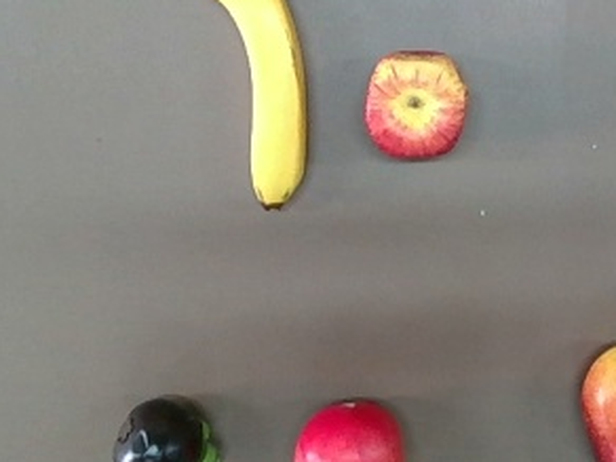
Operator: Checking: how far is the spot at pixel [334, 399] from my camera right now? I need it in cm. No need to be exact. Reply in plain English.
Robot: The camera is separated from the spot at pixel [334, 399] by 60 cm.
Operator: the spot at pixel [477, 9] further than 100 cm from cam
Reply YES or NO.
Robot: NO
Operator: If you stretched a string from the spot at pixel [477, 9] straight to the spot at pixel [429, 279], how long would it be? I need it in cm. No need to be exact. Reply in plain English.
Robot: The spot at pixel [429, 279] lies at a distance from the spot at pixel [477, 9] of about 19 cm.
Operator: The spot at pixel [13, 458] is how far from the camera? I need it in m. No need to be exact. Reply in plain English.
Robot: The depth of the spot at pixel [13, 458] is 0.65 m.
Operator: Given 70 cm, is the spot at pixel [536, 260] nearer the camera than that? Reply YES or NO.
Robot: YES
